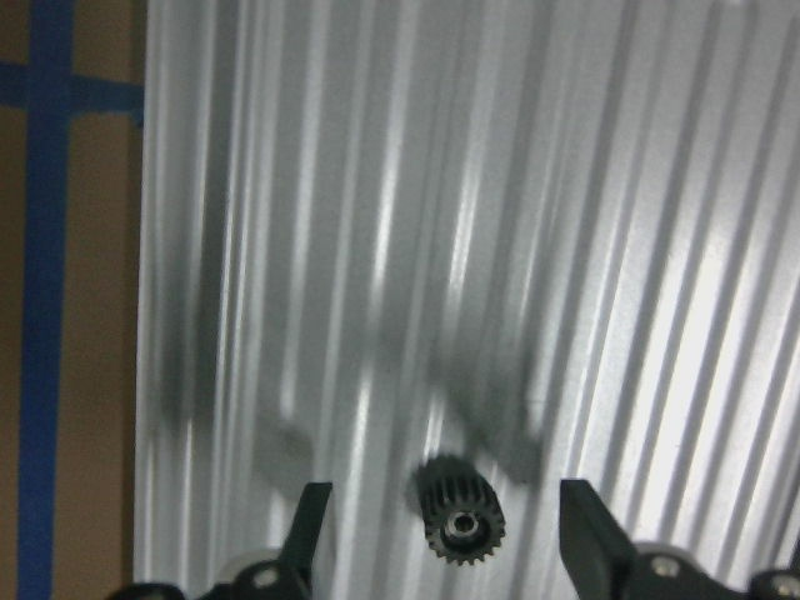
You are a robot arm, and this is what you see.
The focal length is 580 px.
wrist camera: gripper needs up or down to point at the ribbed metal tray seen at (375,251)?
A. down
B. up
B. up
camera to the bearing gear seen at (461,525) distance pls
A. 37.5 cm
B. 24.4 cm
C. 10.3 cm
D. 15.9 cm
D. 15.9 cm
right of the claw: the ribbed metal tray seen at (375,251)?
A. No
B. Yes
A. No
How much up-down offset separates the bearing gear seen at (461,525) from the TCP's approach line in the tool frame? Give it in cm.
0.4 cm down
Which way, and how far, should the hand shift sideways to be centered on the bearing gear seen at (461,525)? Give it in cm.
0.4 cm right
